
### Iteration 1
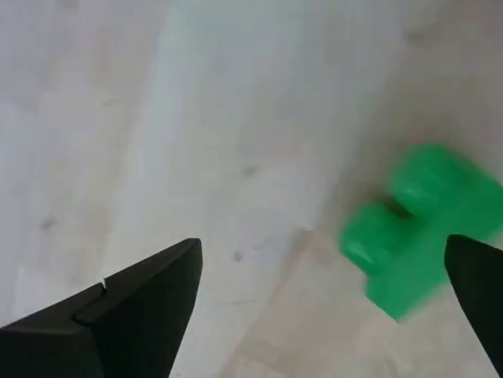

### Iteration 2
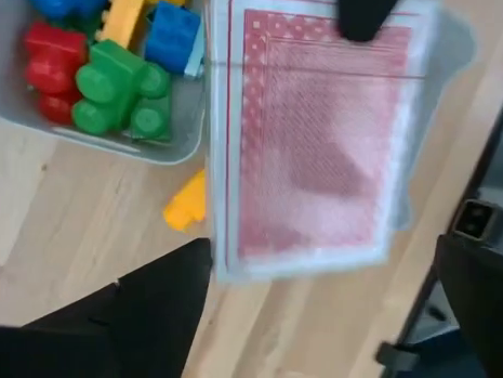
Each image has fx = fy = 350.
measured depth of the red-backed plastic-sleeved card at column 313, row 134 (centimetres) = 9.7
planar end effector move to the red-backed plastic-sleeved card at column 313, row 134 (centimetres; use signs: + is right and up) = [-0.4, 3.6]
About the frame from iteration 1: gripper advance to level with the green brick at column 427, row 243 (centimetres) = 2.0
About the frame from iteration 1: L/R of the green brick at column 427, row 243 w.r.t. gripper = right
